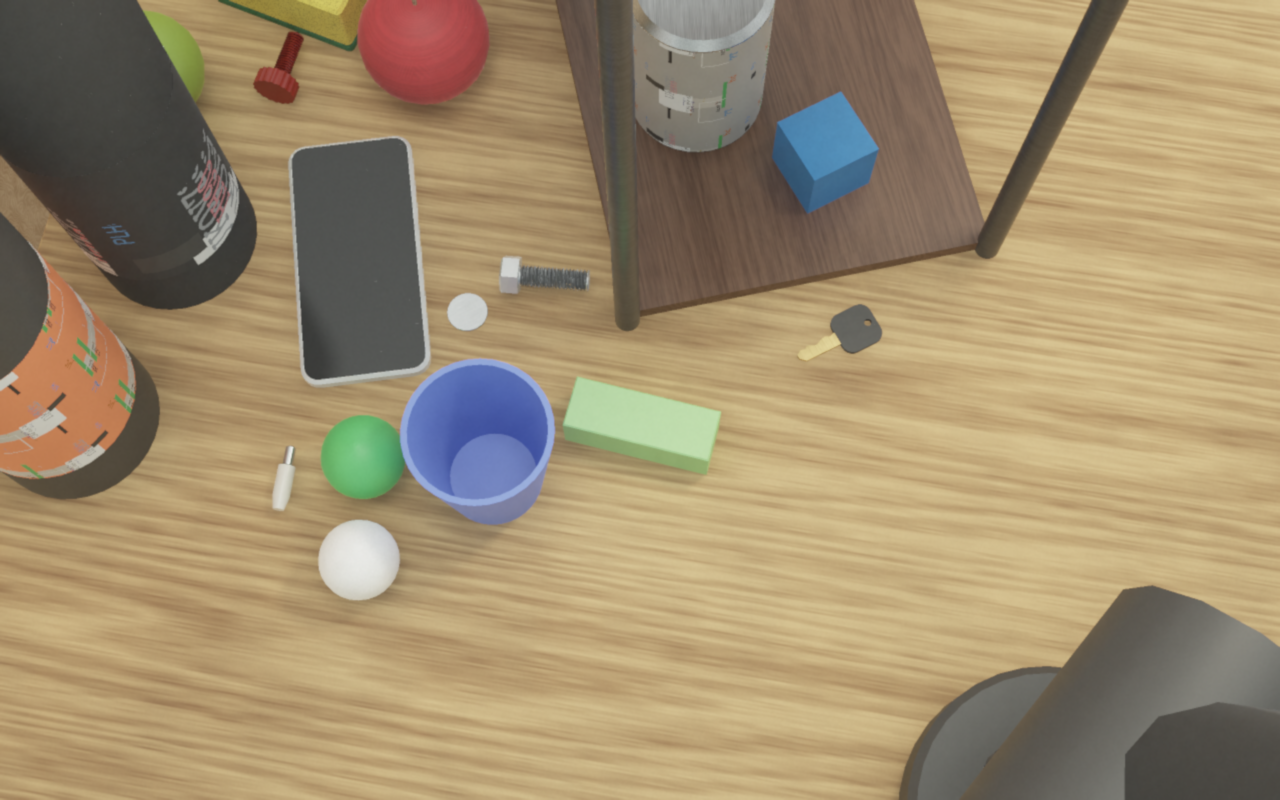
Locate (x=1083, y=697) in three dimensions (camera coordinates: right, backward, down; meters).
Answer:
(0.162, -0.548, 0.109)

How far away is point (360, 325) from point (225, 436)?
9.1 centimetres

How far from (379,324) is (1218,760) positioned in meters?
0.481

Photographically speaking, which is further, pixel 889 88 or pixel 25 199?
pixel 25 199

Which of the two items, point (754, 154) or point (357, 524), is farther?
point (754, 154)

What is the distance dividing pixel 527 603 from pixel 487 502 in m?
0.086

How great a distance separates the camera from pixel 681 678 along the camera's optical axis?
0.748 m

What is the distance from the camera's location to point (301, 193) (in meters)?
0.828

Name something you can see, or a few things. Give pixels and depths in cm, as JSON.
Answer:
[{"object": "phone", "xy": [358, 262], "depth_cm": 81.4}, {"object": "key", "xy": [847, 333], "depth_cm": 80.4}]

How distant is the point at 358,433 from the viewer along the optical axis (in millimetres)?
747

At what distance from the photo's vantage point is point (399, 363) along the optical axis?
2.608 ft

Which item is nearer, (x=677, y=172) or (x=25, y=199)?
(x=677, y=172)

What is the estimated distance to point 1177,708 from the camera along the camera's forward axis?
527mm

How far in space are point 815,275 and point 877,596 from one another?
17.5cm

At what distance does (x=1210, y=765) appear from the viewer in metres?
0.486

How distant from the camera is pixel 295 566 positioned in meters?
0.768

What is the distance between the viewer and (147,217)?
718 millimetres

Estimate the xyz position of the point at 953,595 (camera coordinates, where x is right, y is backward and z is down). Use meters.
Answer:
(0.159, -0.761, 0.099)
